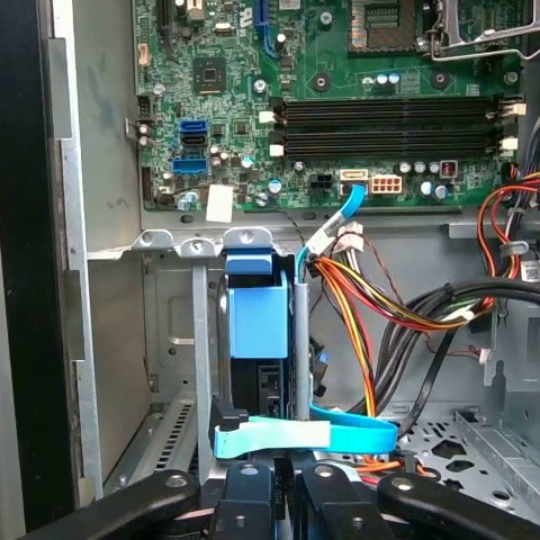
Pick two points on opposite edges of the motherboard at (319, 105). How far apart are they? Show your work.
True size: about 23.6 cm
Opposite edges: (138, 105), (519, 105)
Size in pixels = 519 - 138 = 381 px
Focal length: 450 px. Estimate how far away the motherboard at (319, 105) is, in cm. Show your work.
Distance = focal length * true size / size in pixels = 450 * 23.6 / 381 = 27.9 cm
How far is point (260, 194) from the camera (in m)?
0.30
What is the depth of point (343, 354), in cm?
32.4
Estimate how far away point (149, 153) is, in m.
0.30
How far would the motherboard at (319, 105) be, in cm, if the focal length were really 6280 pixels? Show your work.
Distance = focal length * true size / size in pixels = 6280 * 23.6 / 381 = 389.0 cm
